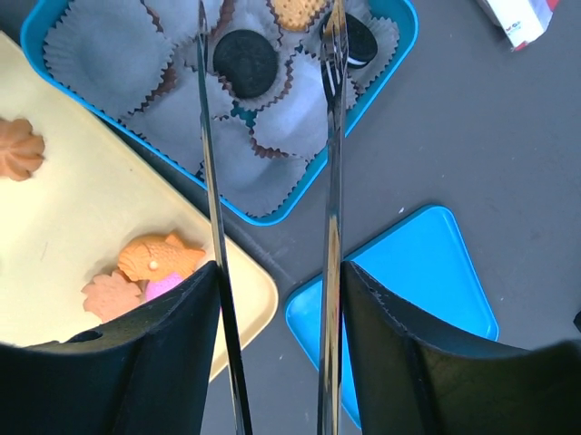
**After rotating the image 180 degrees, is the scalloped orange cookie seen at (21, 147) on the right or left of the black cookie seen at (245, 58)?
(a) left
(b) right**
b

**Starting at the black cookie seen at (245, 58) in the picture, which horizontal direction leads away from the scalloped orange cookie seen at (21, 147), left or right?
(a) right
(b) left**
a

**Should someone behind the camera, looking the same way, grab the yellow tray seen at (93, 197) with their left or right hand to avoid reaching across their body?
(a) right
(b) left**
b

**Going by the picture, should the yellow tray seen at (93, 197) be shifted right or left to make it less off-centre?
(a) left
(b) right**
b

